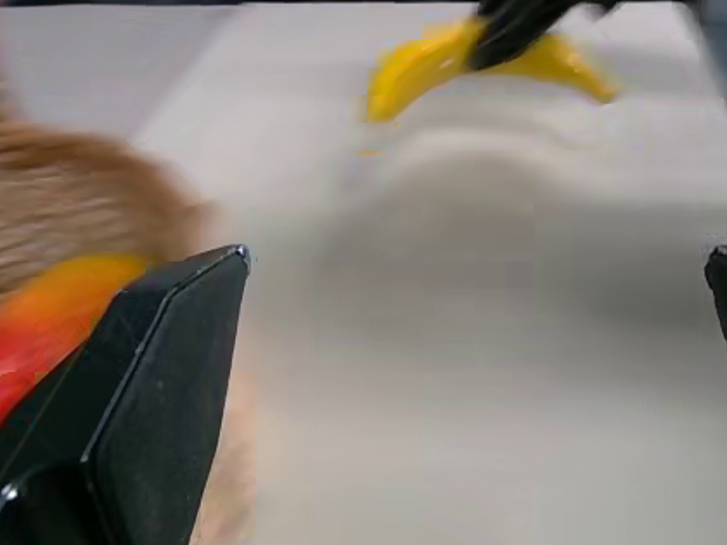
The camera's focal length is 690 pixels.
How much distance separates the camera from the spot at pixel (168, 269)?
Its depth is about 0.09m.

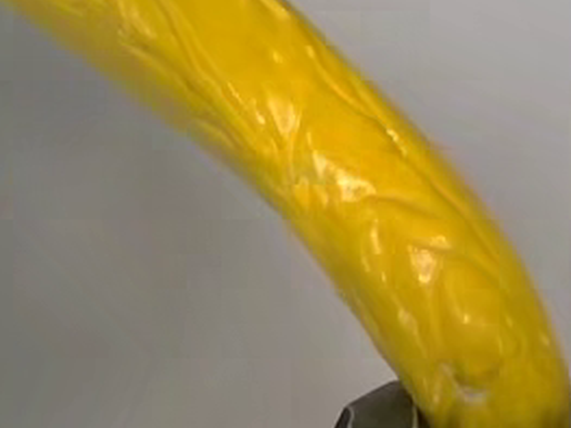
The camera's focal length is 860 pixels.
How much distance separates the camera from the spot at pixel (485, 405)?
Its depth is about 0.07m.

